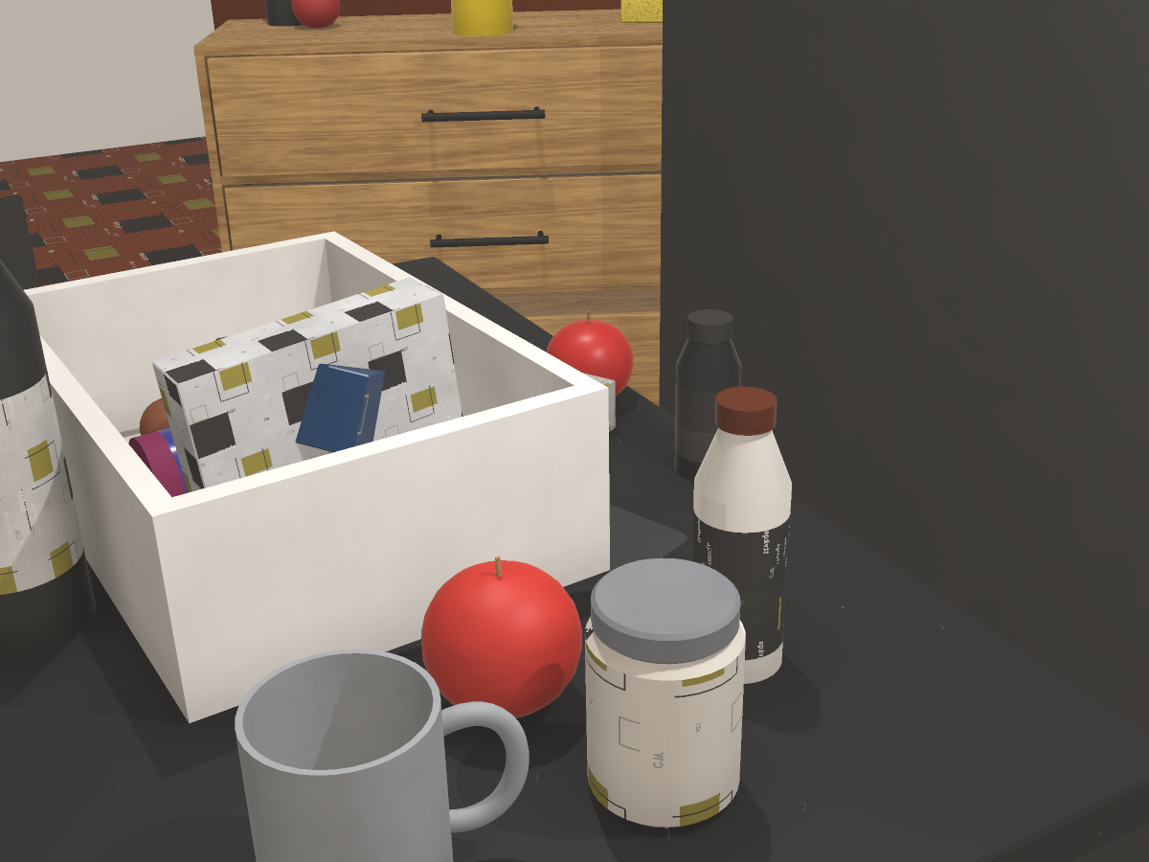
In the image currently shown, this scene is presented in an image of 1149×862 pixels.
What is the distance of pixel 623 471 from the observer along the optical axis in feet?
3.001

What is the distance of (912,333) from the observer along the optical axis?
116.2 centimetres

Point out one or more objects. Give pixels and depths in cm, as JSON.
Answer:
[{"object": "jar", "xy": [664, 691], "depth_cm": 55.6}]

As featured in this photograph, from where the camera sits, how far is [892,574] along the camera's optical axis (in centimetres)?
78.7

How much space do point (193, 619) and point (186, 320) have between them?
0.386 metres

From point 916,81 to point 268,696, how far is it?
78.8 cm

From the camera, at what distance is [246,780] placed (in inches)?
20.35

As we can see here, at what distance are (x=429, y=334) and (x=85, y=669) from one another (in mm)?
265

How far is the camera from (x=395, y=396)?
2.530 feet

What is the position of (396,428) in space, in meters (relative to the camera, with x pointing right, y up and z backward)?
(-0.105, 0.001, -0.779)

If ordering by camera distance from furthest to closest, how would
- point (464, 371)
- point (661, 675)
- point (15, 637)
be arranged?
point (464, 371) → point (15, 637) → point (661, 675)

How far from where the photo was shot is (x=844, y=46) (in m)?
1.158

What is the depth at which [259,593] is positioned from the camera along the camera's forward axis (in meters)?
0.666

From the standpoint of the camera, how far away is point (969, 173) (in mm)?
1060

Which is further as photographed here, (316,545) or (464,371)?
(464,371)

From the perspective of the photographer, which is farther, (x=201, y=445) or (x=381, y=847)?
(x=201, y=445)

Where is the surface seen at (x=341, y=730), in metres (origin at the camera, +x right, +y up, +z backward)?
(-0.103, -0.132, -0.579)

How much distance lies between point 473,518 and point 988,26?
0.589m
